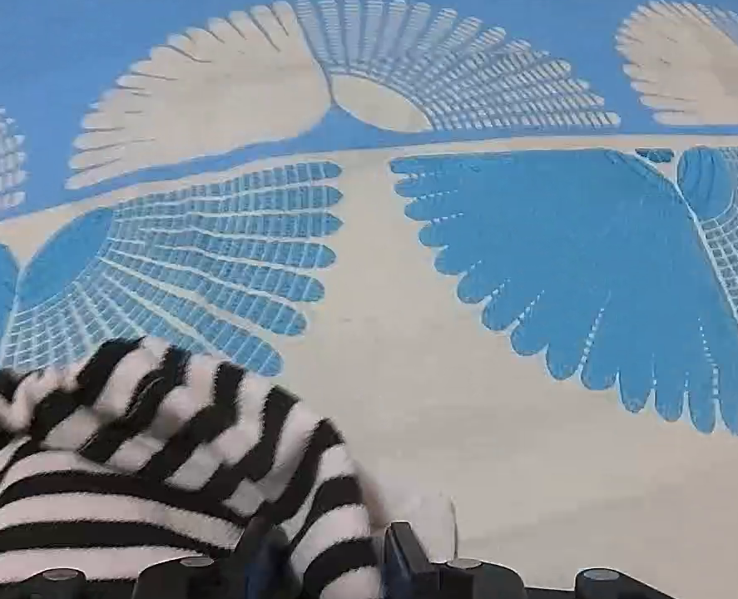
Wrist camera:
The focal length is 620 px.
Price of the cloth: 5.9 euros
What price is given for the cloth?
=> The cloth is priced at 5.9 euros.
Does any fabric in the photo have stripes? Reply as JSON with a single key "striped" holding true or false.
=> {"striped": true}
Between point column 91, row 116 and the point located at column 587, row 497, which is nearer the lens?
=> point located at column 587, row 497
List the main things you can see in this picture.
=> A striped piece of cloth, a surface with a wing-like pattern, and the dark jaws of a gripper are in view.
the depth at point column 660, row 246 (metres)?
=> 0.240
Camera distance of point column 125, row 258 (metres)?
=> 0.239
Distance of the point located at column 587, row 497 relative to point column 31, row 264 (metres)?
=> 0.235
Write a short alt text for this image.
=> A dark gripper reaches over a patterned blue and cream surface beside a bunched black and white striped cloth.
